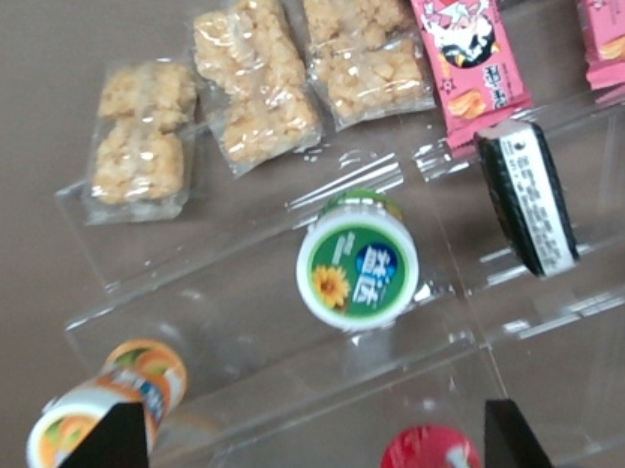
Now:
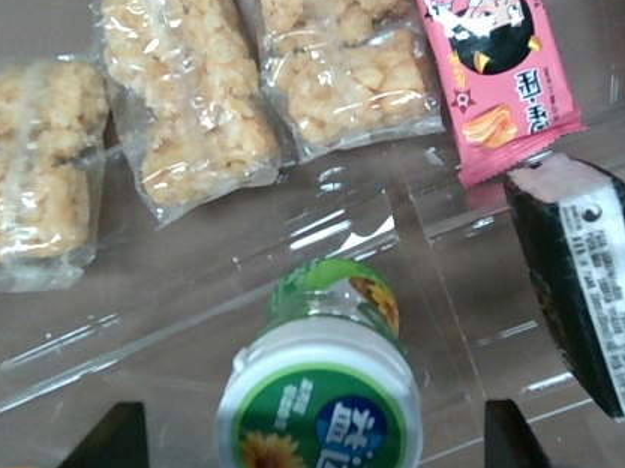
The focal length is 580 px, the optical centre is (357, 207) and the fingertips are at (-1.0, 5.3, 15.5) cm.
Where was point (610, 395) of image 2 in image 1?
[536, 261]
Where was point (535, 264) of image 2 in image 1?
[491, 185]
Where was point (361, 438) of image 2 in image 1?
[382, 270]
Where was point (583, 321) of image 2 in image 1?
[517, 213]
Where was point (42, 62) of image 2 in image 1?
[150, 62]
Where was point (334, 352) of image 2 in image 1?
[367, 218]
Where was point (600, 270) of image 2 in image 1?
[526, 181]
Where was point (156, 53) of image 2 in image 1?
[233, 56]
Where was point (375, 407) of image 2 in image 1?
[390, 250]
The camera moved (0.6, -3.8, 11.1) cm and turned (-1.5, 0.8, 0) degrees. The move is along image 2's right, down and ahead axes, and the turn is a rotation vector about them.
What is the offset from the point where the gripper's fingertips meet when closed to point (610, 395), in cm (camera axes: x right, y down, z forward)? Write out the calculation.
Match in image 1: (536, 261)
Lens distortion: small
With the camera's turn undone = (536, 261) rotated by (1.5, -0.8, 0) degrees = (527, 246)
Parallax in y = 246 - 395 = -149 px
Pixels from centre = 246 - 207 = 39 px
Depth = (focal length * move down - pixels from centre * move ahead) / parallax = (580 * (-3.8) - 39 * 11.1) / (-149) = (-2204 - 432.9) / (-149) = -2636.9 / (-149) = 17.7 cm
Right of the camera = (x - centre x) * depth / focal length = (610 - 357) * 17.7 / 580 = 7.7 cm
Down from the camera = (y - centre y) * depth / focal length = (395 - 207) * 17.7 / 580 = 5.7 cm
From the fingertips = (right, down, depth) - fingertips = (7.7, 5.7, 17.7) - (-1.0, 5.3, 15.5) = (8.7, 0.4, 2.2) cm
Would closing now pinch that exact spot? no
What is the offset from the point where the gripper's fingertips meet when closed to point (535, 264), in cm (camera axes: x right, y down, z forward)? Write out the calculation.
Match in image 1: (491, 185)
Lens distortion: small
With the camera's turn undone = (491, 185) rotated by (1.5, -0.8, 0) degrees = (483, 170)
Parallax in y = 170 - 264 = -94 px
Pixels from centre = 170 - 207 = -37 px
Depth = (focal length * move down - pixels from centre * move ahead) / parallax = (580 * (-3.8) - (-37) * 11.1) / (-94) = (-2204 - (-410.7)) / (-94) = -1793.3 / (-94) = 19.1 cm
Right of the camera = (x - centre x) * depth / focal length = (535 - 357) * 19.1 / 580 = 5.9 cm
Down from the camera = (y - centre y) * depth / focal length = (264 - 207) * 19.1 / 580 = 1.9 cm
From the fingertips = (right, down, depth) - fingertips = (5.9, 1.9, 19.1) - (-1.0, 5.3, 15.5) = (6.9, -3.4, 3.6) cm
Would closing now pinch that exact spot? no
